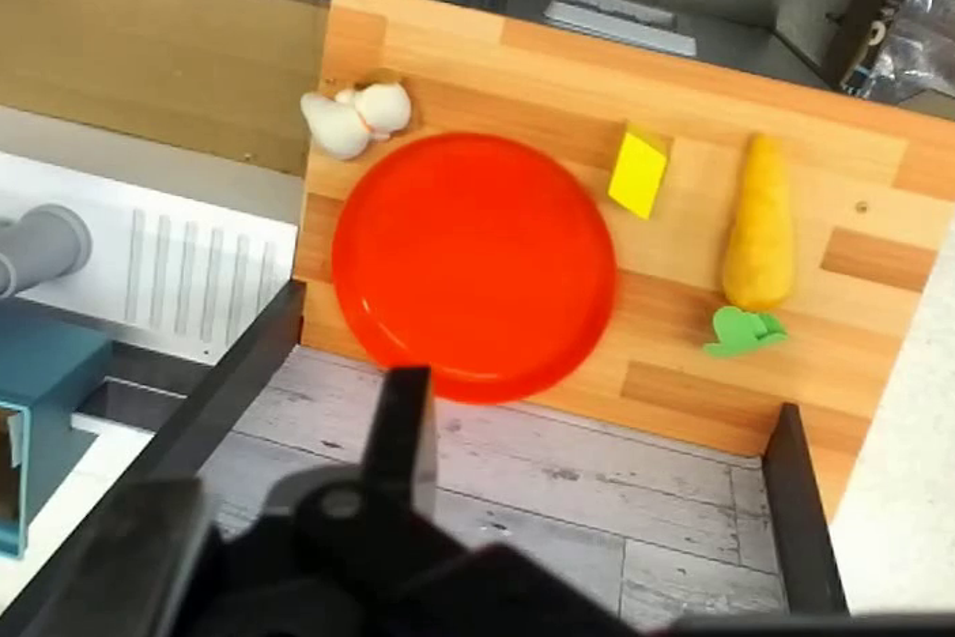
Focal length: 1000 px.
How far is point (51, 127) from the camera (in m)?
0.753
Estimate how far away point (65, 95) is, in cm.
75.6
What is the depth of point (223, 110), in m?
0.743
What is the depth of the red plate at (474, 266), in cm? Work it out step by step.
Real size ≈ 18.9 cm
Edge pixels: (347, 198), (602, 334)
Size in pixels = √((602 - 347)² + (334 - 198)²) = 289 px
Depth = focal length × real size / size in pixels = 1000 × 18.9 / 289 = 65.4 cm
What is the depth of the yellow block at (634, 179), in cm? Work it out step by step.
Real size ≈ 4.5 cm
Edge pixels: (625, 209), (650, 135)
Size in pixels = √((650 - 625)² + (209 - 135)²) = 78 px
Depth = focal length × real size / size in pixels = 1000 × 4.5 / 78 = 57.7 cm
